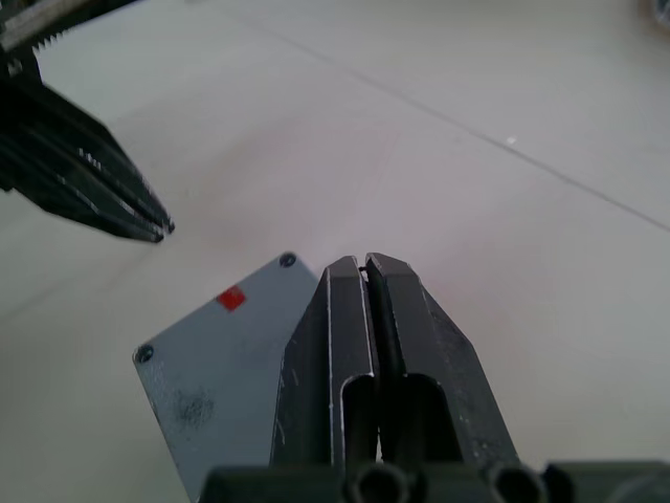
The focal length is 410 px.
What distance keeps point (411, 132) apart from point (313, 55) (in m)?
0.173

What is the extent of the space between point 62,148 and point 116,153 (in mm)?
17

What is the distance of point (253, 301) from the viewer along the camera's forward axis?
0.156 metres

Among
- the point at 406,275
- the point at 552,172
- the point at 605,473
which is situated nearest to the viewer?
the point at 605,473

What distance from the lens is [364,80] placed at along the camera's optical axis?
14.52 inches

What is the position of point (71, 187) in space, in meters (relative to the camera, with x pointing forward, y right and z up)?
(0.127, -0.082, 0.018)

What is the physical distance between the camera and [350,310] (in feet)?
0.231

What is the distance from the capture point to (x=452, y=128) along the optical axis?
30.3 centimetres

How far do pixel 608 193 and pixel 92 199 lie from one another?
26.0 centimetres

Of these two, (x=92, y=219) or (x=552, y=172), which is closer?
(x=92, y=219)

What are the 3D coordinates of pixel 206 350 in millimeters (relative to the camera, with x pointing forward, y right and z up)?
(147, -46, -37)

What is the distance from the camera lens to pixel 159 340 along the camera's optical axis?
15.1 centimetres

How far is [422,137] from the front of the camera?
0.301 m

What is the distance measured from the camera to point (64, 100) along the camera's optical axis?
0.142 meters

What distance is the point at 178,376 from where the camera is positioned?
141 mm

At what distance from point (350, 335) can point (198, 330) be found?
103 mm

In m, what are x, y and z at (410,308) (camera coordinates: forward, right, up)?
(0.070, 0.013, -0.011)

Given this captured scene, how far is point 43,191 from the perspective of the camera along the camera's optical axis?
0.128m

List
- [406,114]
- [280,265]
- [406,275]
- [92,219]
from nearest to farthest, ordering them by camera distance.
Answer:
[406,275]
[92,219]
[280,265]
[406,114]

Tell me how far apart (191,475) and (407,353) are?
9.3 cm

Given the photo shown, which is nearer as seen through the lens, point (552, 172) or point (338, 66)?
point (552, 172)

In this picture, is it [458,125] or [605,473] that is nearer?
[605,473]
